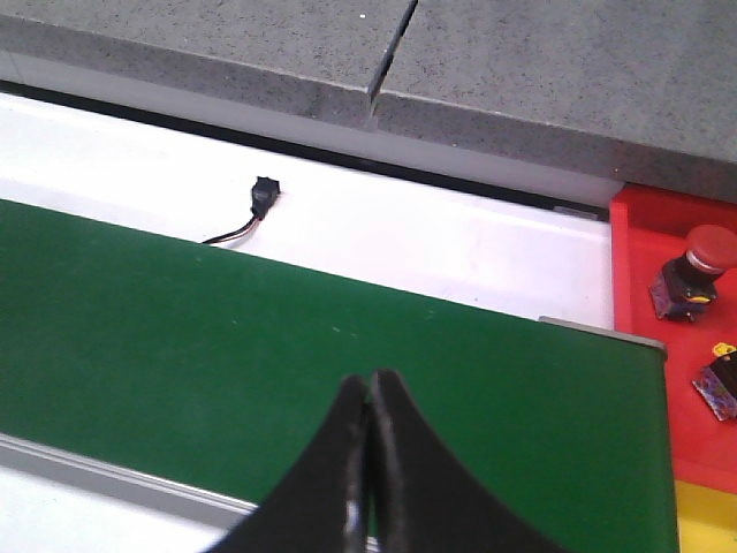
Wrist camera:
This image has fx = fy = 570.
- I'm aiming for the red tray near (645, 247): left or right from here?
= right
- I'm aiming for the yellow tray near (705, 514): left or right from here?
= right
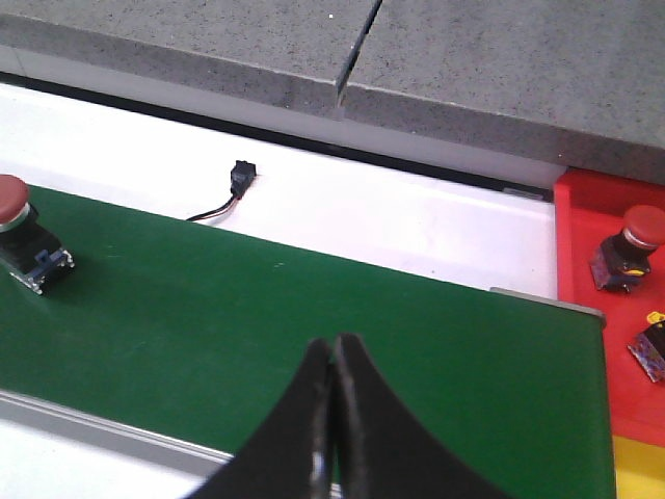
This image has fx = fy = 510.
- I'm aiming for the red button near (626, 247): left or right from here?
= right
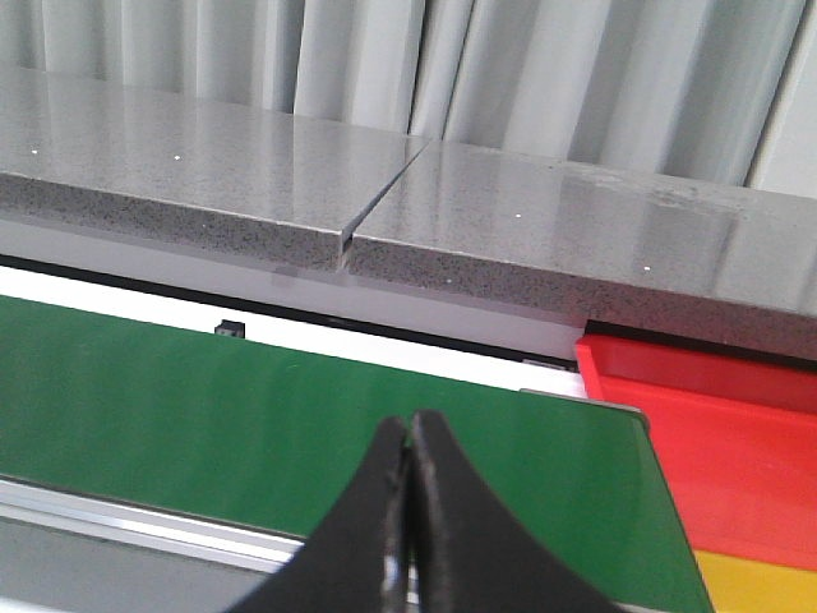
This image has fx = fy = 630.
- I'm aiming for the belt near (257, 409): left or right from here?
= left
